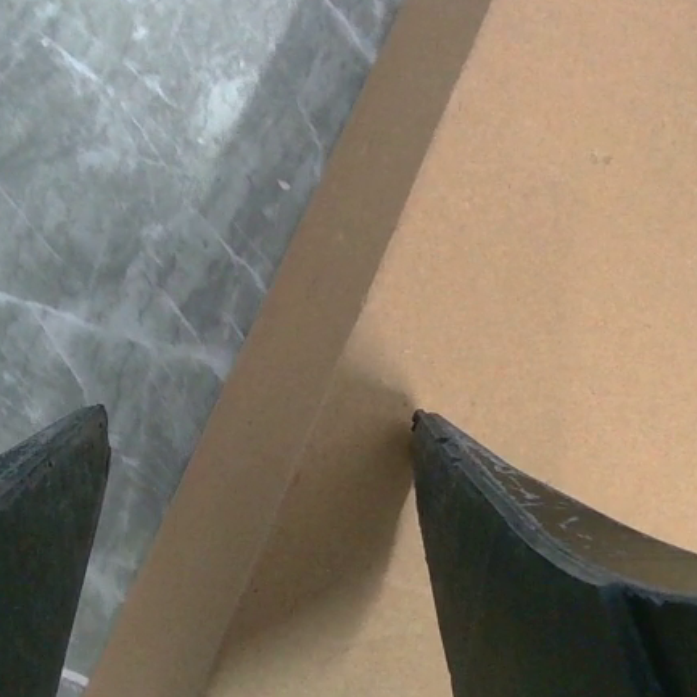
### How big is the sideways gap from the hand to the cardboard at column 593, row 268, and which way? Use inches.
Right by 3.2 in.

### Measured only along the gripper's pointing direction, how far away from the fingertips is the cardboard? Use inches.
1.7 in.

